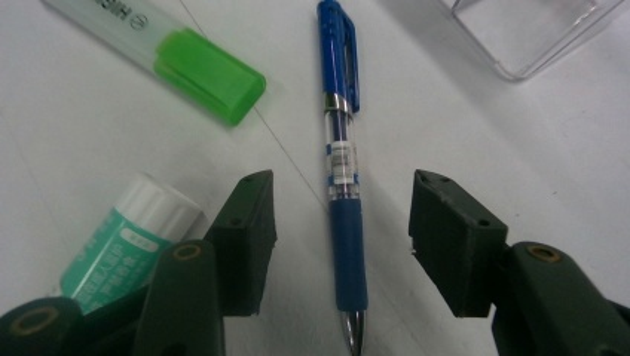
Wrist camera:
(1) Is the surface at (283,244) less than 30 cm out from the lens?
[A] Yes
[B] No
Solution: [A]
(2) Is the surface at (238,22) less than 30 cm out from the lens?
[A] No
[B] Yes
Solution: [B]
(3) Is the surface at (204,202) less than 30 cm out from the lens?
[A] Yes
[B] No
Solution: [A]
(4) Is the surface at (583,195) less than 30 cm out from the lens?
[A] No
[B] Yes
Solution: [B]
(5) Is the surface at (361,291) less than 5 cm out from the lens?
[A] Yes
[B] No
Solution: [B]
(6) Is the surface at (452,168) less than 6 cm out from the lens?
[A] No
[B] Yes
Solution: [A]
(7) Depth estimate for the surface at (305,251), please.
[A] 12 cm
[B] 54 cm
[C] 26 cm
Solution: [A]
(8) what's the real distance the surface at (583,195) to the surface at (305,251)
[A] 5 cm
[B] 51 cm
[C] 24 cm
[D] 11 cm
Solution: [D]
